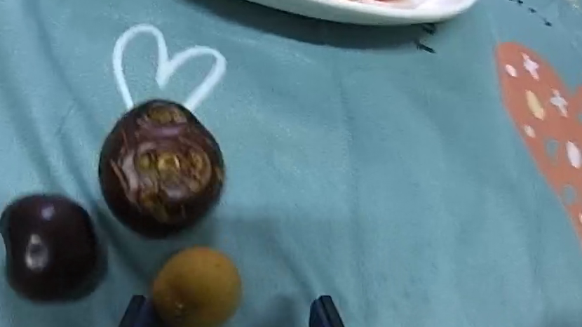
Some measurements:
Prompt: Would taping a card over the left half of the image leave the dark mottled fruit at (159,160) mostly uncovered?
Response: no

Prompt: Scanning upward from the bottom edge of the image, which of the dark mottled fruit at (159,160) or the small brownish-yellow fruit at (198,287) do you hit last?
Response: the dark mottled fruit

